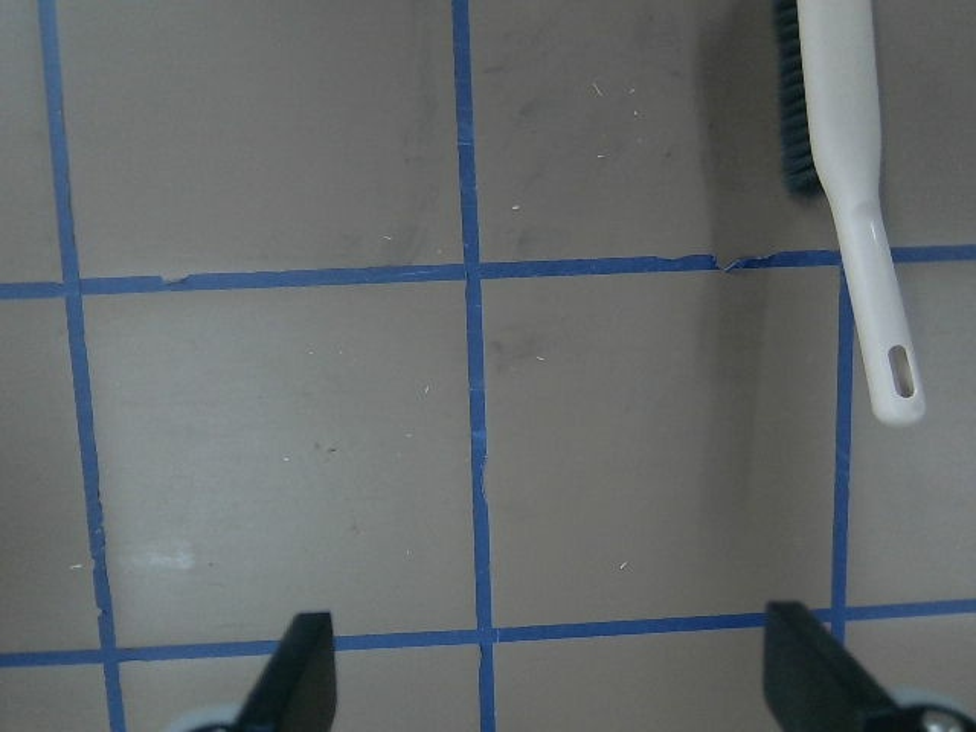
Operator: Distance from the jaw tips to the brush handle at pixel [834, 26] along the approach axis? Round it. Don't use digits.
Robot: twenty-four centimetres
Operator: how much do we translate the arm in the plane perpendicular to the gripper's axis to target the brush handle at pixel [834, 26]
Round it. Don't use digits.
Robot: seventeen centimetres right, then twenty-two centimetres up
